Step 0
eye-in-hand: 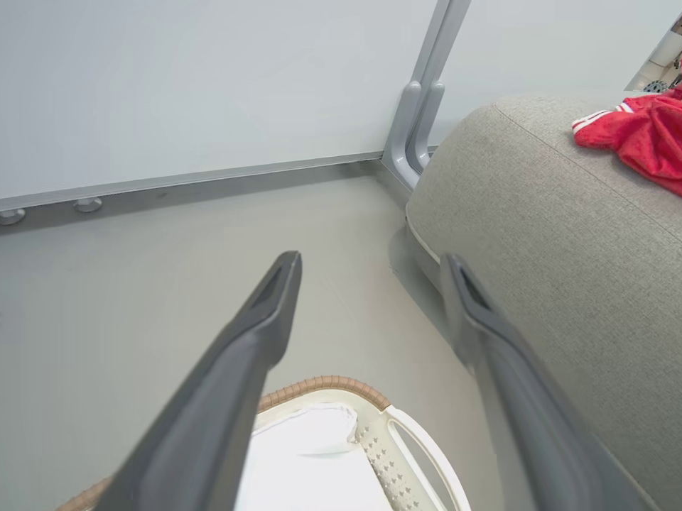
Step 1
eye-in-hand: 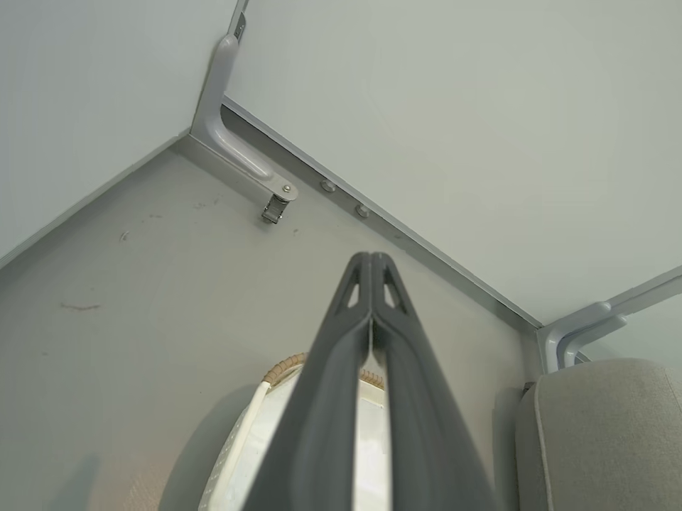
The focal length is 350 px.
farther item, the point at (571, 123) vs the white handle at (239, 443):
the point at (571, 123)
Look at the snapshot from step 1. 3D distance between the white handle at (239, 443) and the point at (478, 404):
56.9 cm
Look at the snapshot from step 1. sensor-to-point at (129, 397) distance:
42.1 cm
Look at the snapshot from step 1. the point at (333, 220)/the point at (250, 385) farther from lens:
the point at (333, 220)
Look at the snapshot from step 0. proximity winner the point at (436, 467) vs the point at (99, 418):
the point at (436, 467)
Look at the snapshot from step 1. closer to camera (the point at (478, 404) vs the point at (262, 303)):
the point at (262, 303)
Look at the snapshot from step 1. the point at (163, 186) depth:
59.3 cm
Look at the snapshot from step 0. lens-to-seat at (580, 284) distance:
34.5 cm
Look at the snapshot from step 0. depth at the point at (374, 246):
66.7 cm
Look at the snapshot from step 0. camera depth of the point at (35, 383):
39.6 cm
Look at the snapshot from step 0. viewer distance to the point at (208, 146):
54.8 cm
